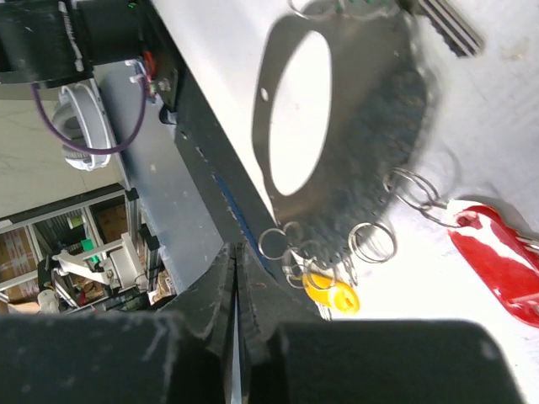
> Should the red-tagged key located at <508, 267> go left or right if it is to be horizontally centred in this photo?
left
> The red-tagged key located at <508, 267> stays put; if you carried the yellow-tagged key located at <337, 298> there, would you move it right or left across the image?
right
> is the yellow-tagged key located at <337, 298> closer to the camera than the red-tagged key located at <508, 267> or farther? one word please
farther
